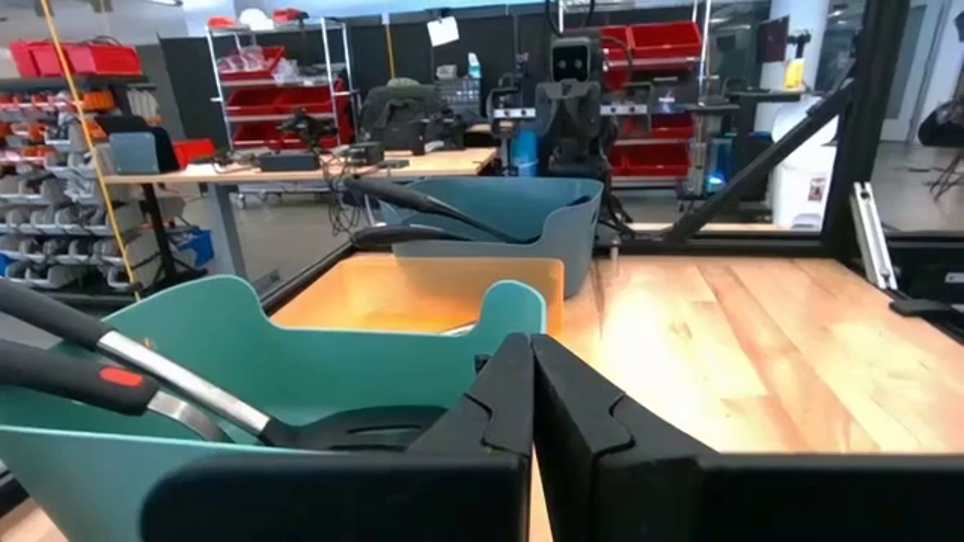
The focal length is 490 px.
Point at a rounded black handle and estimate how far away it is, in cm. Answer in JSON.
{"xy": [106, 386], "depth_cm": 24.6}
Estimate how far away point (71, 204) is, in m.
2.435
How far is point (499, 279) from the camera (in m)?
0.521
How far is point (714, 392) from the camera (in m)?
0.397
